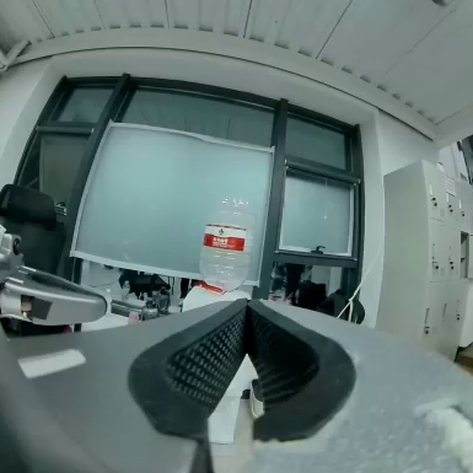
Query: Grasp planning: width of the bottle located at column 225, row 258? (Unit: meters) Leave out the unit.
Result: 0.209
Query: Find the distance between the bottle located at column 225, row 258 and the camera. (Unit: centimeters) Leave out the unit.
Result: 76.5
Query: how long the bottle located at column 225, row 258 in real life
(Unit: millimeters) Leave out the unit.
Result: 395
